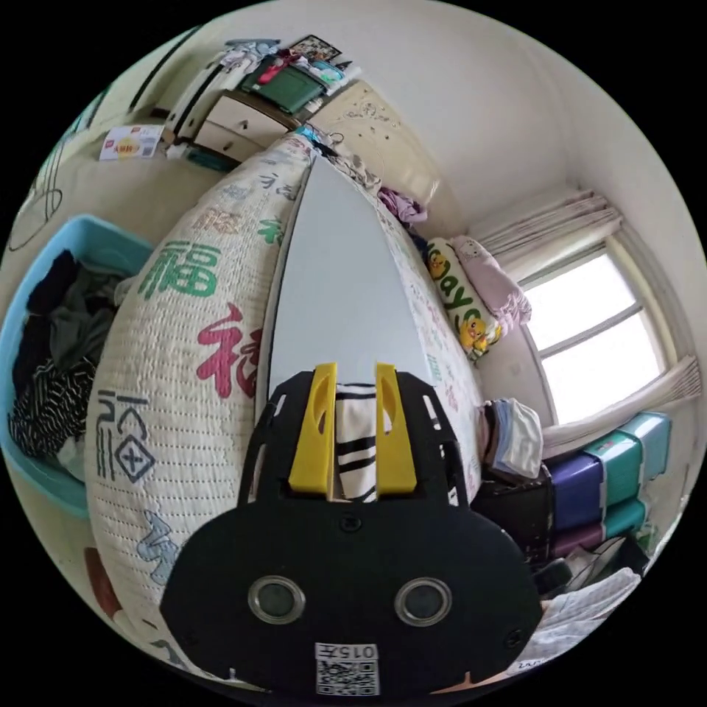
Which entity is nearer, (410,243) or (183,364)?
(183,364)

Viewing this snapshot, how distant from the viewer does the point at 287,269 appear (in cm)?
30.5

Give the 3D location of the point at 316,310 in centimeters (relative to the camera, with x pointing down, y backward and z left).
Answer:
(-8.0, -32.3, 6.4)

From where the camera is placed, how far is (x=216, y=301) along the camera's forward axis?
0.22 meters

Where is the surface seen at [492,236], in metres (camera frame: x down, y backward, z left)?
(-1.398, -1.802, -1.543)

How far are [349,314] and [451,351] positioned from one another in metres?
0.89

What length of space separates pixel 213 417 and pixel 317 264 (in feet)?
1.07

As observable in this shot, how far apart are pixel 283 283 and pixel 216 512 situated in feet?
0.96

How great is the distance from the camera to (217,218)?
257 mm

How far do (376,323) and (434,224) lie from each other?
2.32 meters

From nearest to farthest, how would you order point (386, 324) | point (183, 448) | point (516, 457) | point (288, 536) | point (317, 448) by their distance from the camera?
point (288, 536) < point (317, 448) < point (183, 448) < point (386, 324) < point (516, 457)

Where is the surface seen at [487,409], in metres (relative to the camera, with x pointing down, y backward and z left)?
(0.291, -1.068, -0.781)

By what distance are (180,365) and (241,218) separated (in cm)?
30.0

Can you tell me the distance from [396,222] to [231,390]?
1.86 meters

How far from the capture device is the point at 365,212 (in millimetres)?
865

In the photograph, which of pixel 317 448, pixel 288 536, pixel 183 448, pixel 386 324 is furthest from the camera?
pixel 386 324

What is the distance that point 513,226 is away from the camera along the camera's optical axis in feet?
5.28

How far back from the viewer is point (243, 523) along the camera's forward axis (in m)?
0.04

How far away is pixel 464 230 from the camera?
7.025 ft

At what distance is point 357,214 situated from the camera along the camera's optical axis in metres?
0.74

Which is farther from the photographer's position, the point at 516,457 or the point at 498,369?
the point at 498,369

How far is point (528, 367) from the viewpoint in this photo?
153.1cm

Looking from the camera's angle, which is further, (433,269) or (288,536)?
(433,269)
